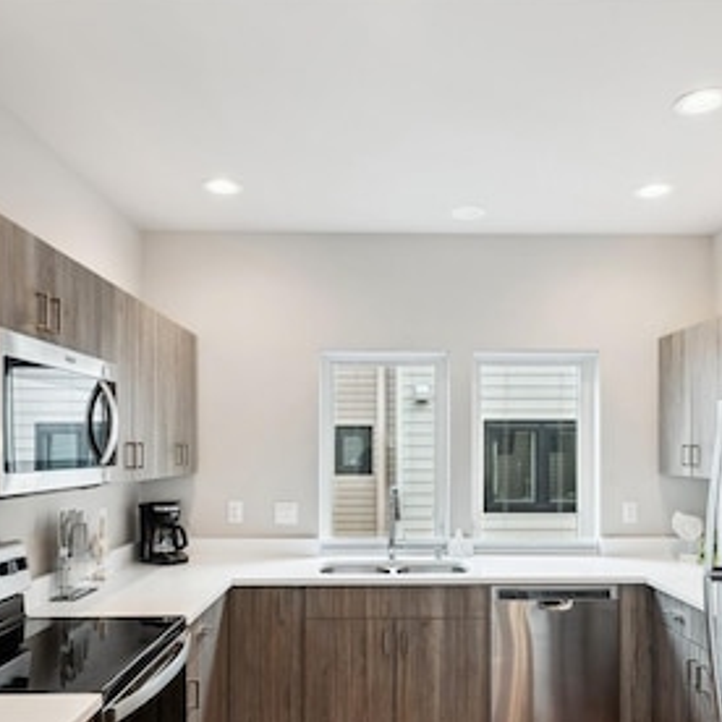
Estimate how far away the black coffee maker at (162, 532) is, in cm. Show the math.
Endpoints: (162, 500), (162, 564)
Real size ≈ 31.0 cm
Size in the image = 564 - 500 = 64 px
Focal length ≈ 750 px
Depth = focal length * real size / size in the image = 750 * 31.0 / 64 = 363.3 cm
